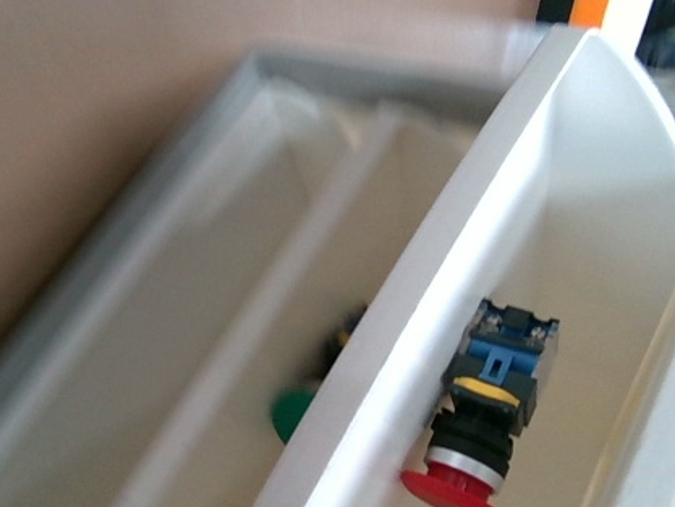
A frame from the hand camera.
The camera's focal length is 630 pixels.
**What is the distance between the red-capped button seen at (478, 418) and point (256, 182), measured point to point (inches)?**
6 inches

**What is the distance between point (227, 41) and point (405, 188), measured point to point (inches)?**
4 inches

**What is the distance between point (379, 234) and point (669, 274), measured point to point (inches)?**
5 inches

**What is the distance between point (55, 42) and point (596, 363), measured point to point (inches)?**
10 inches

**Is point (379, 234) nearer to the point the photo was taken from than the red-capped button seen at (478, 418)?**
No

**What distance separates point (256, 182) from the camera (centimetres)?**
30 centimetres

